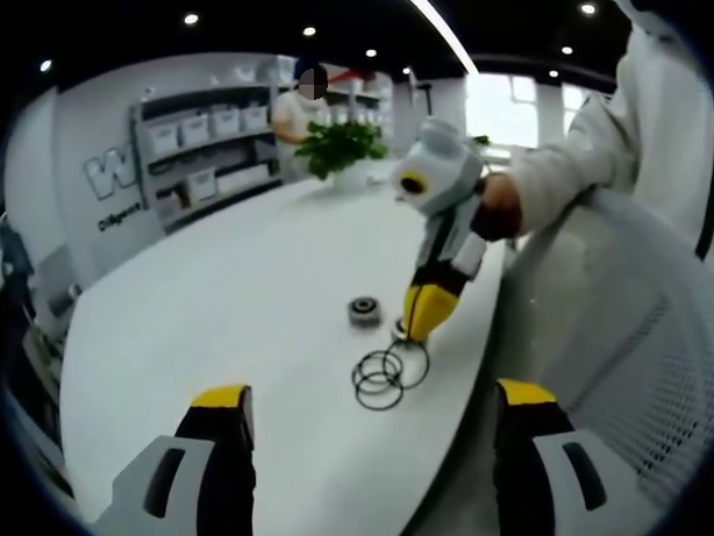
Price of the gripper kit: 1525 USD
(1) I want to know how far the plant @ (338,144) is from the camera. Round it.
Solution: From where the picture was taken, the plant @ (338,144) is about 82cm away.
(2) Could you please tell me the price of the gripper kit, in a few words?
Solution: 1525 USD
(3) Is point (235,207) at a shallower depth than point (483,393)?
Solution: no
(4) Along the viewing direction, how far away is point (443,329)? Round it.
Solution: The range from the camera to point (443,329) is 27cm.
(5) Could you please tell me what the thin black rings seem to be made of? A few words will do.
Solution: Black rubber, it seems
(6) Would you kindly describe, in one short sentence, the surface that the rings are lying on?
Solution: They are lying on a smooth white tabletop with a curved edge.
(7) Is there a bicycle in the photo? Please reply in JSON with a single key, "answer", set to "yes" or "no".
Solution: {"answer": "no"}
